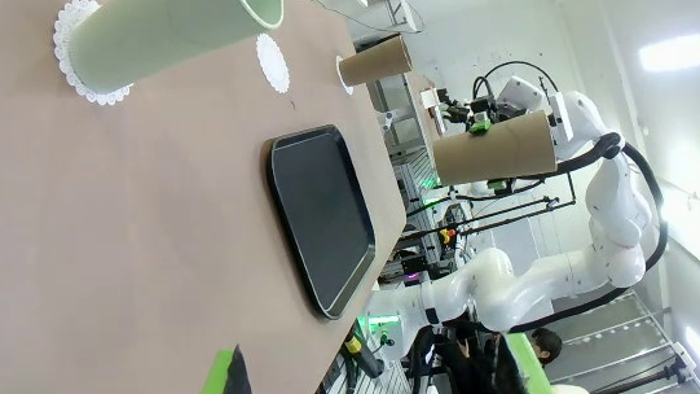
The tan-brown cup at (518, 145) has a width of 68 millimeters.
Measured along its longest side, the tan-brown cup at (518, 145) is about 162 millimeters.
